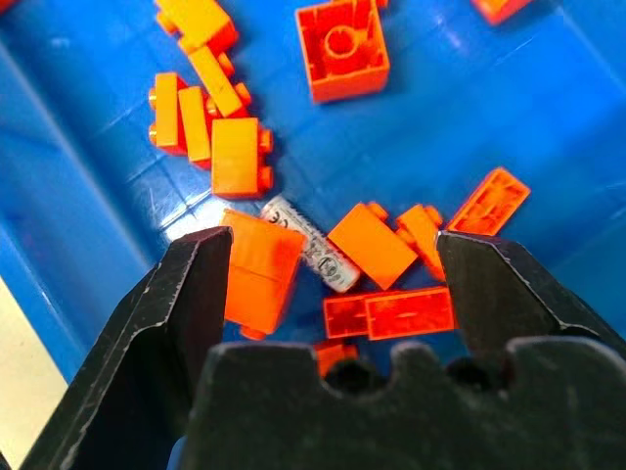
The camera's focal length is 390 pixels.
the long orange block at [242, 144] measured width:
2 cm
the long orange block at [242, 144] length:
3 cm
camera depth of the battery at [339, 274]:
14 cm
